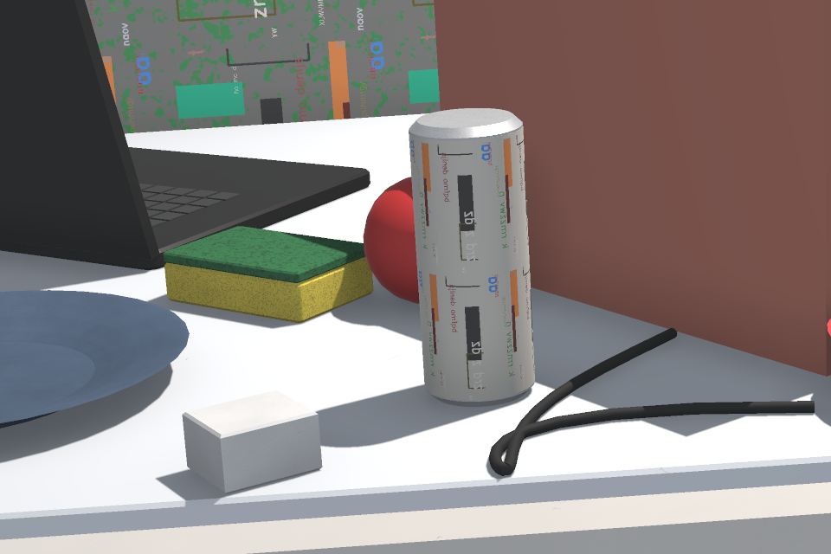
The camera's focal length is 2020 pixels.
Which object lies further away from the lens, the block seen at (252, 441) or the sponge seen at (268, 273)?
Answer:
the sponge
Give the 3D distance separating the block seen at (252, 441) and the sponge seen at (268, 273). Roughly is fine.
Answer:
248 mm
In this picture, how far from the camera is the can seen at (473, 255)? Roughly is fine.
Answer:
928 mm
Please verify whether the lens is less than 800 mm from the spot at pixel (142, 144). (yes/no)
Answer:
no
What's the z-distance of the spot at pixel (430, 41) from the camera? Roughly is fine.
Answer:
1625 mm
